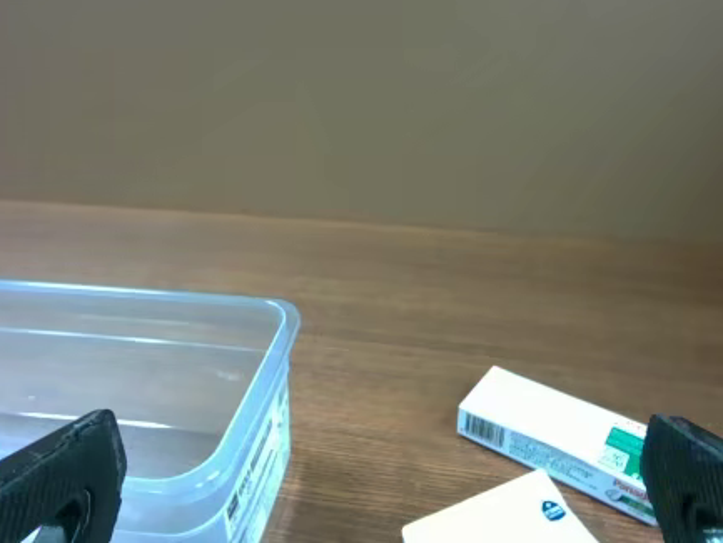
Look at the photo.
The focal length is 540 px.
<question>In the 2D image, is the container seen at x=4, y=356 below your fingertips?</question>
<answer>no</answer>
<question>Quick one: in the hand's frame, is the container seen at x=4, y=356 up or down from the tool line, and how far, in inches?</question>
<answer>5.2 in down</answer>
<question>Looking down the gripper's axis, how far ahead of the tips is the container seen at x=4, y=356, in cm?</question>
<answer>19.7 cm</answer>
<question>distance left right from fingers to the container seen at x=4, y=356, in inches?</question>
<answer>9.6 in left</answer>
